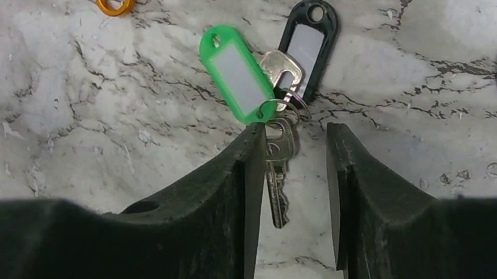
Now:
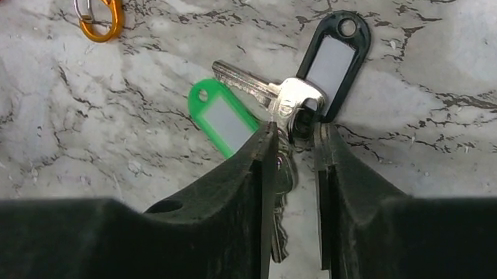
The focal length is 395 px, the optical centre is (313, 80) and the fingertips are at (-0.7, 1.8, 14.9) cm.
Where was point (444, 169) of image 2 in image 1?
[439, 135]
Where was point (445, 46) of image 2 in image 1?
[440, 15]
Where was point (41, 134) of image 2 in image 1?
[58, 106]
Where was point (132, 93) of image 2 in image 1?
[143, 65]
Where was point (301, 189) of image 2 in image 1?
[302, 156]
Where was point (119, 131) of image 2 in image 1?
[130, 102]
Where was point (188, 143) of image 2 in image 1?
[195, 113]
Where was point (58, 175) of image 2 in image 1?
[73, 145]
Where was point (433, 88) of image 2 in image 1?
[428, 56]
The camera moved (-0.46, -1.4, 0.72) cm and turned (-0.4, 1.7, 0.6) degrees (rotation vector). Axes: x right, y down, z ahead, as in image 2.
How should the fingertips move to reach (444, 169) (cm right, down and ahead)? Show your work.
Match in image 1: (439, 135)
Lens distortion: small
Corrected for the turn = (439, 135) rotated by (0.4, -1.7, -0.6) degrees = (427, 130)
Disparity in y = 130 - 169 = -39 px
Pixels from centre = 130 - 80 = 50 px
Depth = (focal length · move down - pixels from centre · move ahead) / disparity = (395 · (-1.4) - 50 · 0.72) / (-39) = (-553 - 36) / (-39) = -589 / (-39) = 15.1 cm
Right of the camera = (x - centre x) · depth / focal length = (444 - 313) · 15.1 / 395 = 5.0 cm
Down from the camera = (y - centre y) · depth / focal length = (169 - 80) · 15.1 / 395 = 3.4 cm
From the fingertips = (right, down, depth) - fingertips = (5.0, 3.4, 15.1) - (-0.7, 1.8, 14.9) = (5.7, 1.6, 0.2) cm
Between the fingers? no
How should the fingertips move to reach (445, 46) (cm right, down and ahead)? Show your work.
Match in image 1: (440, 15)
Lens distortion: small
Corrected for the turn = (440, 15) rotated by (0.4, -1.7, -0.6) degrees = (427, 12)
Disparity in y = 12 - 46 = -34 px
Pixels from centre = 12 - 80 = -68 px
Depth = (focal length · move down - pixels from centre · move ahead) / disparity = (395 · (-1.4) - (-68) · 0.72) / (-34) = (-553 - (-48.96)) / (-34) = -504.04 / (-34) = 14.8 cm
Right of the camera = (x - centre x) · depth / focal length = (445 - 313) · 14.8 / 395 = 4.9 cm
Down from the camera = (y - centre y) · depth / focal length = (46 - 80) · 14.8 / 395 = -1.3 cm
From the fingertips = (right, down, depth) - fingertips = (4.9, -1.3, 14.8) - (-0.7, 1.8, 14.9) = (5.6, -3.1, -0.1) cm
Between the fingers? no
